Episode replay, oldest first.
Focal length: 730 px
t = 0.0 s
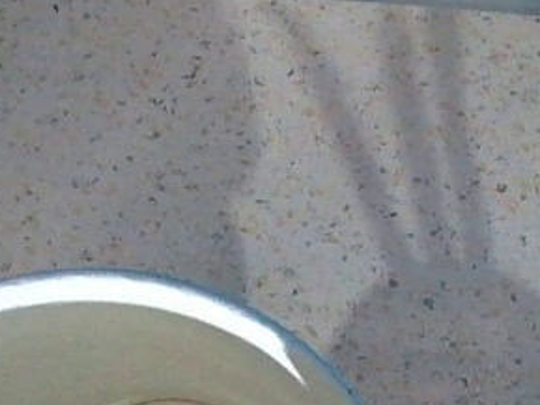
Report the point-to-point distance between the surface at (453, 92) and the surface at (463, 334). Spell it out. ninety-three millimetres
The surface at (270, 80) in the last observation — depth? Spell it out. two hundred eighty-one millimetres
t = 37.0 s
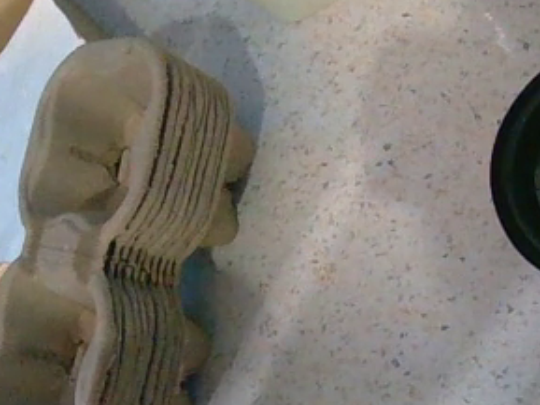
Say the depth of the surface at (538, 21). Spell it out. three hundred twenty-three millimetres
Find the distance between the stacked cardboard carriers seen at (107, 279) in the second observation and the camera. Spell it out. three hundred thirty-six millimetres
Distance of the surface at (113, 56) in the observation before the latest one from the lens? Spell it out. two hundred eighty-three millimetres
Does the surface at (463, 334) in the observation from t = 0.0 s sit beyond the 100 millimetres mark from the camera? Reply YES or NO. YES
